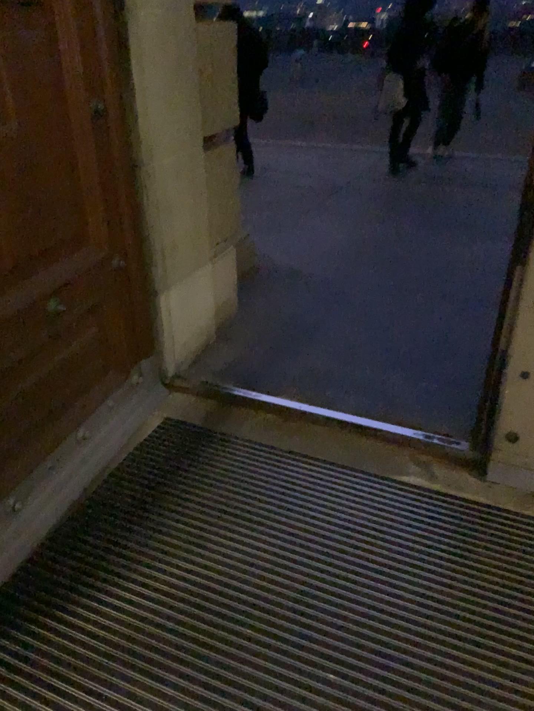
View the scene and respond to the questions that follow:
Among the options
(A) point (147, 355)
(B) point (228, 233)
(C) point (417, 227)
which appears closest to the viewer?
(A) point (147, 355)

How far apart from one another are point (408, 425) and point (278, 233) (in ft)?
9.07

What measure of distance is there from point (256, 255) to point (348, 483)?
250cm

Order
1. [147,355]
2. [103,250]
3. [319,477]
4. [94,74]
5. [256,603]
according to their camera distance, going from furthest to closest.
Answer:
[147,355] > [319,477] > [103,250] > [94,74] > [256,603]

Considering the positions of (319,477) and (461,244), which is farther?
(461,244)

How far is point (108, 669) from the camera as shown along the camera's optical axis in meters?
1.56

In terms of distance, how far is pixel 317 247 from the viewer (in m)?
4.52

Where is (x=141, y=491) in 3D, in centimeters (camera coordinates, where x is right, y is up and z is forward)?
(-45, -52, 215)

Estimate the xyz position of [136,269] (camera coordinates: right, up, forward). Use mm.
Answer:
(-510, 309, 2328)

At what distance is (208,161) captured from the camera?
8.93ft

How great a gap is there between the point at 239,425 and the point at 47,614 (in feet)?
3.45

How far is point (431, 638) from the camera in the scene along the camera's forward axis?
162cm

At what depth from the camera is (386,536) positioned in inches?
76.9

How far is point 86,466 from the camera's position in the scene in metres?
2.13

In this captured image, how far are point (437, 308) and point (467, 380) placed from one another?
0.84 metres

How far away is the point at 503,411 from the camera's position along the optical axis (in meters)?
2.06

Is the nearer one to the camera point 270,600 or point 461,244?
point 270,600

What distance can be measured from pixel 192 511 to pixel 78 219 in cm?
106

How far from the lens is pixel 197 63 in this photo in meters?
2.47

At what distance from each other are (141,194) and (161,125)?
0.93 feet

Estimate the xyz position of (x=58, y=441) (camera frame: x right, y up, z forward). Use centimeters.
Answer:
(-69, -31, 198)

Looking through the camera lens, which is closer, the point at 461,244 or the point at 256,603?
the point at 256,603

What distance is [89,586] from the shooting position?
1.78 meters
